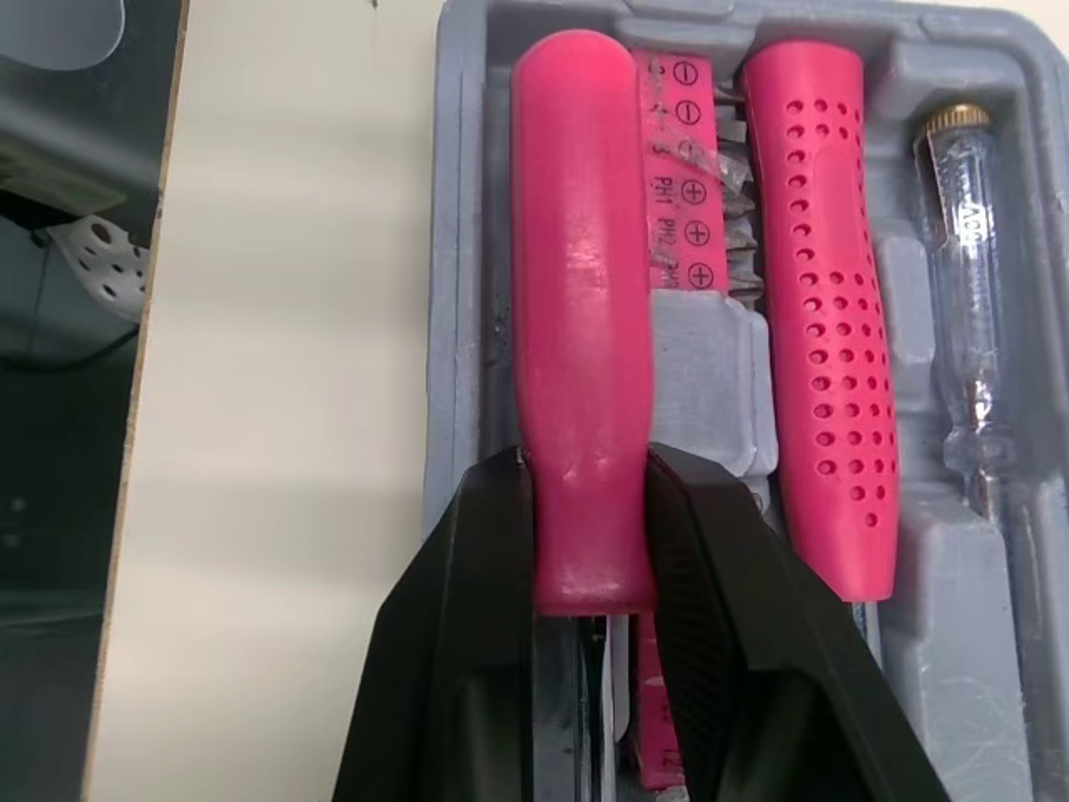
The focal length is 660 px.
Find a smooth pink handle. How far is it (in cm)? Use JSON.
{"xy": [580, 293], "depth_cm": 9.3}
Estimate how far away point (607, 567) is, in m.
0.09
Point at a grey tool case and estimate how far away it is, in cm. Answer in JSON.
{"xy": [932, 57], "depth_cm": 11.9}
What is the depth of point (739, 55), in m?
0.12
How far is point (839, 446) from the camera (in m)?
0.11
